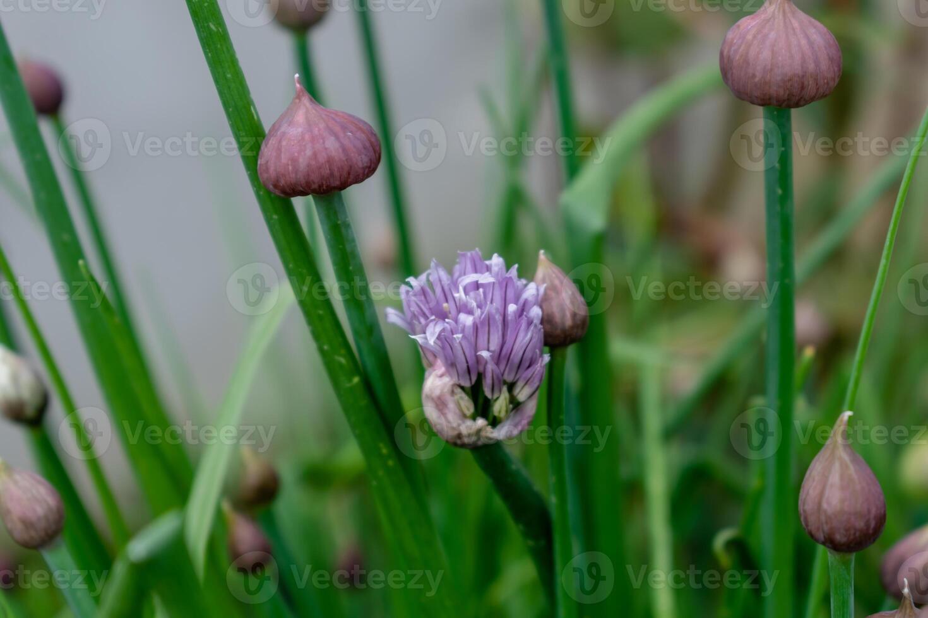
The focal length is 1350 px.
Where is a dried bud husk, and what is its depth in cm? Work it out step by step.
Position in the image: (842, 495)
Endpoints: (838, 418), (847, 551)
Apparent size = √((847 − 838)² + (551 − 418)²) = 133 px
Physical size ≈ 1.6 cm
Depth = focal length × physical size / apparent size = 1350 × 1.6 / 133 = 16.2 cm
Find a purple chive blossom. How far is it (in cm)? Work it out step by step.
Position in the image: (476, 347)
Endpoints: (459, 254), (493, 441)
Apparent size = √((493 − 459)² + (441 − 254)²) = 190 px
Physical size ≈ 2.4 cm
Depth = focal length × physical size / apparent size = 1350 × 2.4 / 190 = 17.1 cm
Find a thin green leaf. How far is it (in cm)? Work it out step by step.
Position in the image: (228, 417)
Endpoints: (195, 570), (284, 286)
Apparent size = √((284 − 195)² + (570 − 286)²) = 298 px
Physical size ≈ 4.7 cm
Depth = focal length × physical size / apparent size = 1350 × 4.7 / 298 = 21.3 cm
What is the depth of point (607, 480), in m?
0.24
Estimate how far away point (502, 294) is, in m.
0.17
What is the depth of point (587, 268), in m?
0.23
